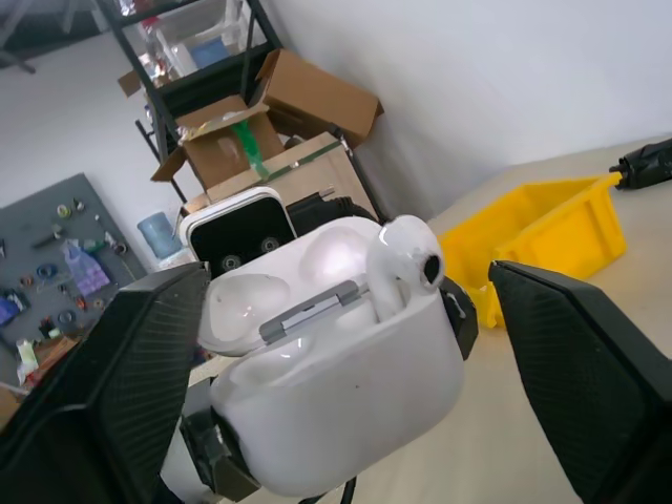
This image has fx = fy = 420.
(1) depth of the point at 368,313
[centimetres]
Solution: 9.4 centimetres.
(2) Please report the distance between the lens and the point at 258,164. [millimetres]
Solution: 1085 millimetres.
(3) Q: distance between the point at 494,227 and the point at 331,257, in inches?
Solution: 16.4 inches.
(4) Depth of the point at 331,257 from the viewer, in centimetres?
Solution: 11.6 centimetres.
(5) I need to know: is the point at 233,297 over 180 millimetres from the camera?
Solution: No.
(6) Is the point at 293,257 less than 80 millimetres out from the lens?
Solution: No.
